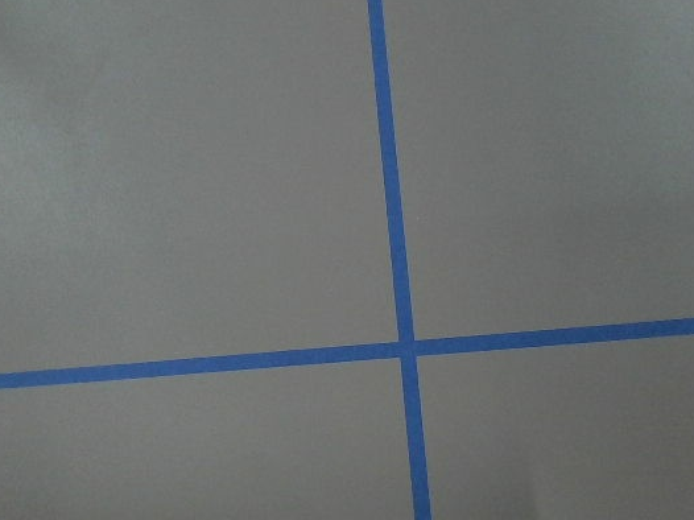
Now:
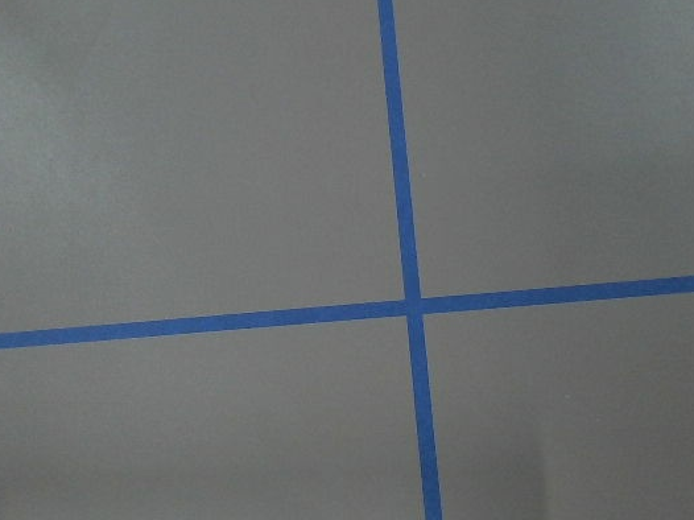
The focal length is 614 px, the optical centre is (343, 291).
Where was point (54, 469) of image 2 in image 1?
[52, 509]
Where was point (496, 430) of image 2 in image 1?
[489, 473]
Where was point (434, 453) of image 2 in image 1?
[428, 495]
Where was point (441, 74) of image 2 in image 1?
[434, 117]
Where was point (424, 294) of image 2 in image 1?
[417, 337]
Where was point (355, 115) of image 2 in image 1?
[349, 158]
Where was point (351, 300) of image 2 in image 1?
[345, 342]
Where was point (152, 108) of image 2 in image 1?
[149, 151]
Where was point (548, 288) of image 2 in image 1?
[540, 330]
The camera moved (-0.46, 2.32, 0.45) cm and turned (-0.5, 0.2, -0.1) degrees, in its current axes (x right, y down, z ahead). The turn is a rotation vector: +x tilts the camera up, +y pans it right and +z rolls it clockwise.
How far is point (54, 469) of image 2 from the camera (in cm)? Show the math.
Same point in image 1: (52, 509)
Lens distortion: small
Corrected for the turn = (52, 509) rotated by (0.5, -0.2, 0.1) degrees = (50, 503)
Parallax in y = 503 − 469 = 34 px
Pixels from centre = 503 − 291 = 212 px
Depth = (focal length × move down − pixels from centre × move ahead) ÷ parallax = (614 × 2.32 − 212 × 0.45) ÷ 34 = (1424.48 − 95.4) ÷ 34 = 1329.08 ÷ 34 = 39.1 cm
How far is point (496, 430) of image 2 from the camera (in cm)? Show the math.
Same point in image 1: (489, 473)
Lens distortion: small
Corrected for the turn = (489, 473) rotated by (0.5, -0.2, 0.1) degrees = (486, 467)
Parallax in y = 467 − 430 = 37 px
Pixels from centre = 467 − 291 = 176 px
Depth = (focal length × move down − pixels from centre × move ahead) ÷ parallax = (614 × 2.32 − 176 × 0.45) ÷ 37 = (1424.48 − 79.2) ÷ 37 = 1345.28 ÷ 37 = 36.4 cm
